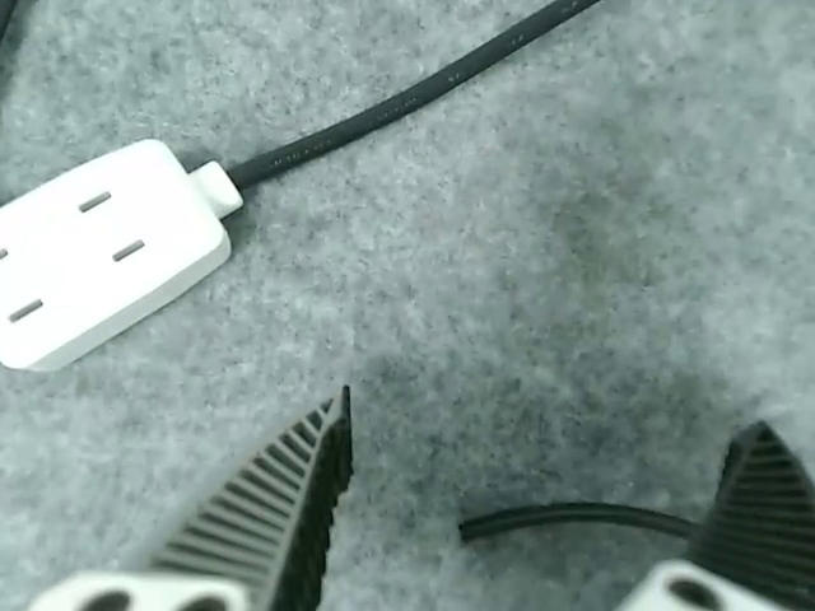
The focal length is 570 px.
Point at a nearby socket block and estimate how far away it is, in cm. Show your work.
Position in the image: (102, 255)
Endpoints: (62, 174), (142, 318)
Size in the image = sqrt((142 - 62)^2 + (318 - 174)^2) = 165 px
Physical size: about 3.3 cm
Distance from the camera = focal length * physical size / size in the image = 570 * 3.3 / 165 = 11.4 cm
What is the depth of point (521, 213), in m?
0.146
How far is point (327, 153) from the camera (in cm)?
14.2
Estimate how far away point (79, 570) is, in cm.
12.9
